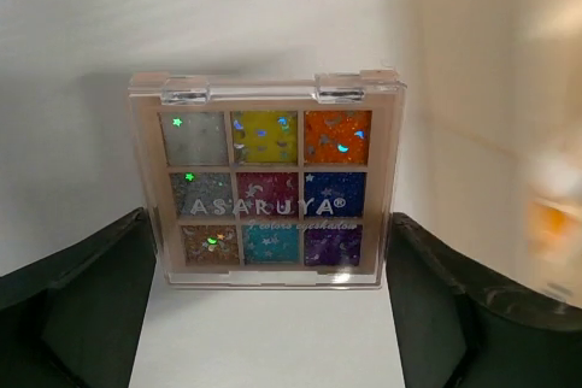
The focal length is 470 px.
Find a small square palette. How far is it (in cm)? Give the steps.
Location: (266, 193)
Edge pixels: (143, 178), (392, 178)
Apparent size = 392 − 143 = 249 px
Physical size ≈ 6.9 cm
Distance = focal length × physical size ÷ apparent size = 470 × 6.9 ÷ 249 = 13.0 cm
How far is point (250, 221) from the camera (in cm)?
13.8
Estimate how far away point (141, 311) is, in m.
0.133
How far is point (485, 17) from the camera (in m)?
0.241
